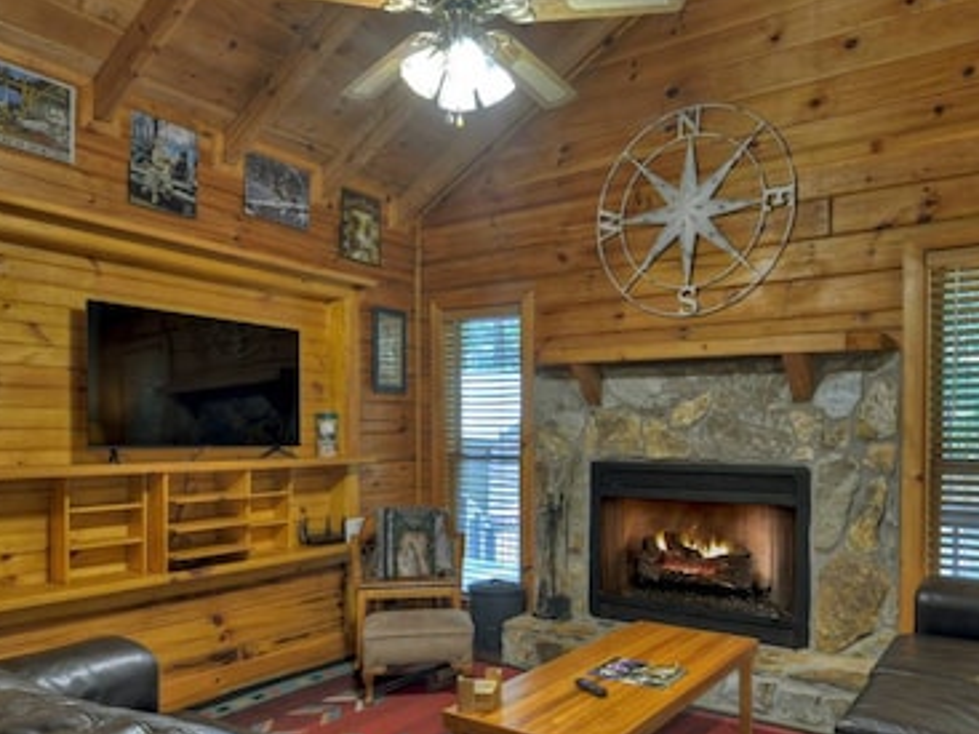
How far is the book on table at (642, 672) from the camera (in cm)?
267.6
